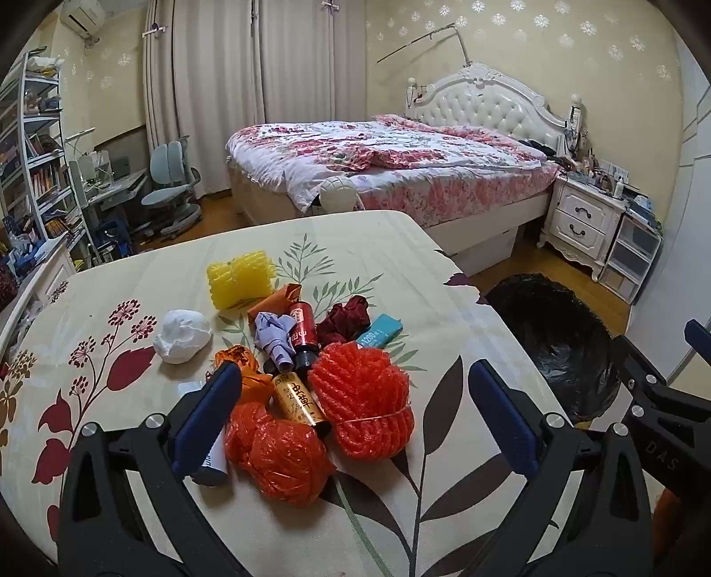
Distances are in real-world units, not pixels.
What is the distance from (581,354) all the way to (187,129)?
10.044 ft

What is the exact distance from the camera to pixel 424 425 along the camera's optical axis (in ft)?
0.56

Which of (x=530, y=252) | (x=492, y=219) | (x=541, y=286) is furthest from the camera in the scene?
(x=530, y=252)

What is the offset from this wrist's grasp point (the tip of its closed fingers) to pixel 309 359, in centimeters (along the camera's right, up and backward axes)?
(-3.4, -1.9, -6.8)

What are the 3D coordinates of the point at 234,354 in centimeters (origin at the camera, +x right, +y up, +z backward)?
(-8.9, -5.0, -18.5)

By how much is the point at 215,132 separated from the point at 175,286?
2.66m

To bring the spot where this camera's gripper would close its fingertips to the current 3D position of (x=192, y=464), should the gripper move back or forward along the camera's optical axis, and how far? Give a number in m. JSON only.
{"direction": "back", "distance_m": 0.072}

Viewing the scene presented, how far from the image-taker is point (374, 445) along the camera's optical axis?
5.06 inches

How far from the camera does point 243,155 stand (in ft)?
4.03

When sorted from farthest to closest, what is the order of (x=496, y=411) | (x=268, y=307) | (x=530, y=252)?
(x=530, y=252) > (x=268, y=307) > (x=496, y=411)

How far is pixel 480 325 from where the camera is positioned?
25.3 centimetres

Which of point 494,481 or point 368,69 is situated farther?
point 368,69

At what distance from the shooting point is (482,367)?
0.320 ft

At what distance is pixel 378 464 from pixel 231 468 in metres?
0.10

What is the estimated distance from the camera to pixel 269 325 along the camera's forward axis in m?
0.22

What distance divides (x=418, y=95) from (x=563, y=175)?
1.90 metres

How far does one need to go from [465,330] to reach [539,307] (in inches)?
11.02

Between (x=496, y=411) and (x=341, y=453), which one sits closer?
(x=496, y=411)

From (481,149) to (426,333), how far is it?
4.447 feet

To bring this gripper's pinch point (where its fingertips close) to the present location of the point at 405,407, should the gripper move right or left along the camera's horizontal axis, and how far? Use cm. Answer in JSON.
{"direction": "right", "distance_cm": 2.9}

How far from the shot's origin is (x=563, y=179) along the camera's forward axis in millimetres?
1268

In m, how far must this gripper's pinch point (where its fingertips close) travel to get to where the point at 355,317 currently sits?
0.10

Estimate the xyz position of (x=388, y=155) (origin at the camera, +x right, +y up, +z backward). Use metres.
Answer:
(0.106, 0.422, -0.799)

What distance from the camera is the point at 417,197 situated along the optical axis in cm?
80.5

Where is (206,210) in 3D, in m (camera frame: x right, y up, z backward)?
(-1.456, 0.754, -2.324)

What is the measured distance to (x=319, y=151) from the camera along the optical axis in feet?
2.81

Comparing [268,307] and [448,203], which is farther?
[448,203]
